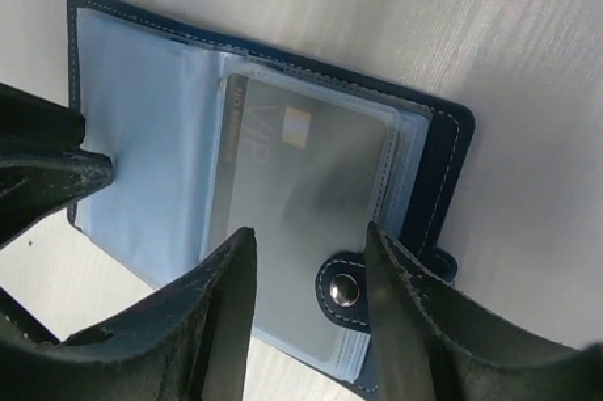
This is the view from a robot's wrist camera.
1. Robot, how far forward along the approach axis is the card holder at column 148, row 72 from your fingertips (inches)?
2.3
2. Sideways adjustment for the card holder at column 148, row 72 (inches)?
left 2.3
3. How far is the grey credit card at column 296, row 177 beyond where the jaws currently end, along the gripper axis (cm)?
2.0
